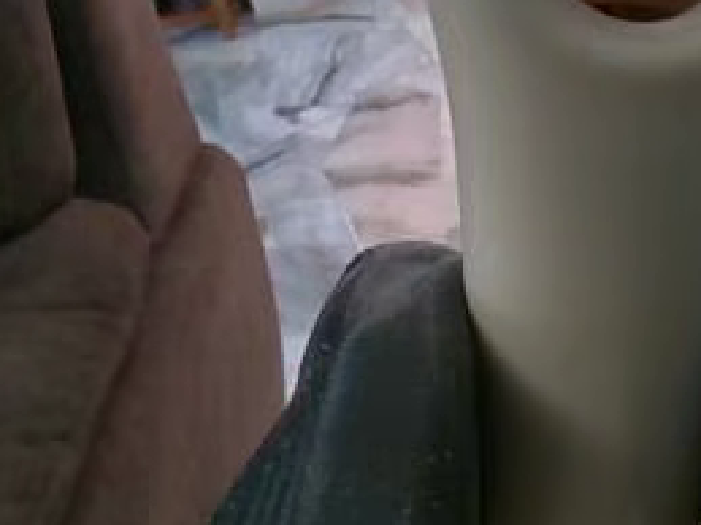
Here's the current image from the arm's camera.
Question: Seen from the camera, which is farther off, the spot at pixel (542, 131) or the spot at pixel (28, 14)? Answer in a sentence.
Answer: Comparing how far the spot at pixel (542, 131) and the spot at pixel (28, 14) are from the camera, the farther is the spot at pixel (28, 14).

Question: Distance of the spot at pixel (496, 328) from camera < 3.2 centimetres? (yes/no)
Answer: No

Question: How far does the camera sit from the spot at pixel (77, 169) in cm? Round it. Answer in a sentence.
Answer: The camera sees the spot at pixel (77, 169) at a depth of 92 centimetres.

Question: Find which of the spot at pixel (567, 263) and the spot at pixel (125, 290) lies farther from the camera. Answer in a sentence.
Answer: Of the spot at pixel (567, 263) and the spot at pixel (125, 290), the more remote from the camera is the spot at pixel (125, 290).

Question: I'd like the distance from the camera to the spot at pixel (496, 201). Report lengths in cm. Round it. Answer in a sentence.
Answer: From the lens, the spot at pixel (496, 201) is about 7 centimetres away.

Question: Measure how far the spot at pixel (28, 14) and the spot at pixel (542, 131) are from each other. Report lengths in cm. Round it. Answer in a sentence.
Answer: The segment joining the spot at pixel (28, 14) and the spot at pixel (542, 131) has a length of 86 centimetres.

